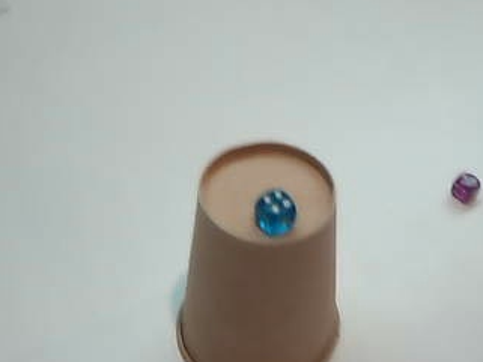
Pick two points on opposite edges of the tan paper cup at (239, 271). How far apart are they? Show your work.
Actual size ≈ 5.9 cm
Endpoints: (188, 271), (334, 271)
Size in pixels = 334 - 188 = 146 px
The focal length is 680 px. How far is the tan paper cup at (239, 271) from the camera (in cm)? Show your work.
Distance = focal length · actual size / size in pixels = 680 · 5.9 / 146 = 27.5 cm
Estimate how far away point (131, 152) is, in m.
0.399
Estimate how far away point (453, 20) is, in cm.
52.3
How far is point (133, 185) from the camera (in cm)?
38.0
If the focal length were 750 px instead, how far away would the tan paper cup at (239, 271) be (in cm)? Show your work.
Distance = focal length · actual size / size in pixels = 750 · 5.9 / 146 = 30.3 cm
